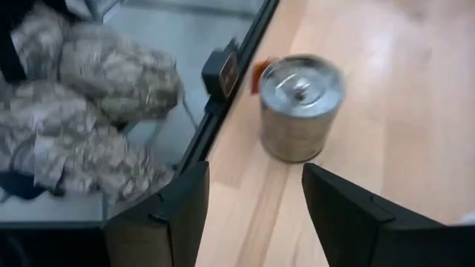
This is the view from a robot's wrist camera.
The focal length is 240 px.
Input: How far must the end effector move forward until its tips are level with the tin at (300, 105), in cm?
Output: 10.5
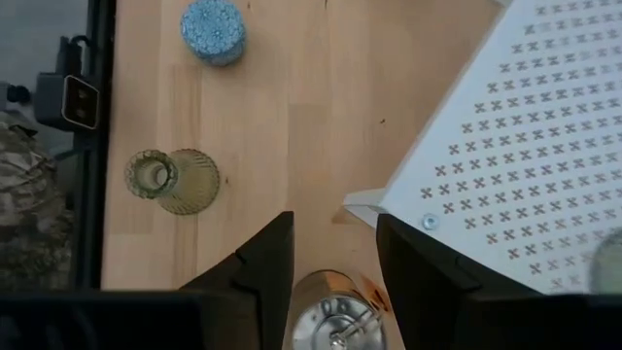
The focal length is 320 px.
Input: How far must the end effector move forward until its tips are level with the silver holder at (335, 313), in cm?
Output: 9.3
